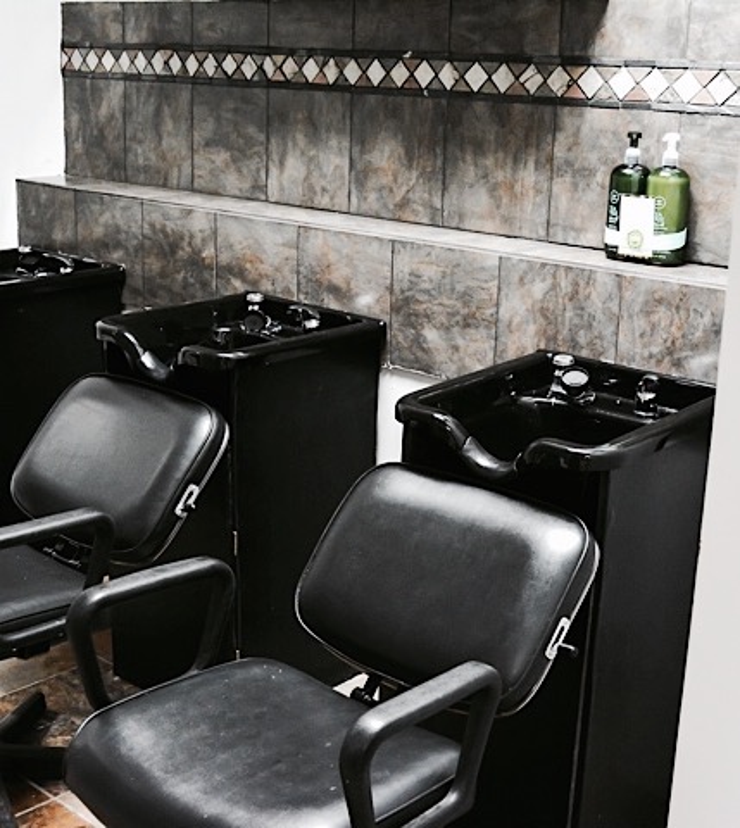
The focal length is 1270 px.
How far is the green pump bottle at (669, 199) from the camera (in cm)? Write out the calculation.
Edges: (668, 132), (668, 266)
True span ≈ 28.2 cm
Span in pixels = 266 - 132 = 134 px
Depth = focal length · true span / span in pixels = 1270 · 28.2 / 134 = 267.3 cm
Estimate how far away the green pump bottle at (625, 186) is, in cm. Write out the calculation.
Edges: (637, 131), (614, 259)
True span ≈ 28.1 cm
Span in pixels = √((637 - 614)² + (259 - 131)²) = 130 px
Depth = focal length · true span / span in pixels = 1270 · 28.1 / 130 = 274.5 cm
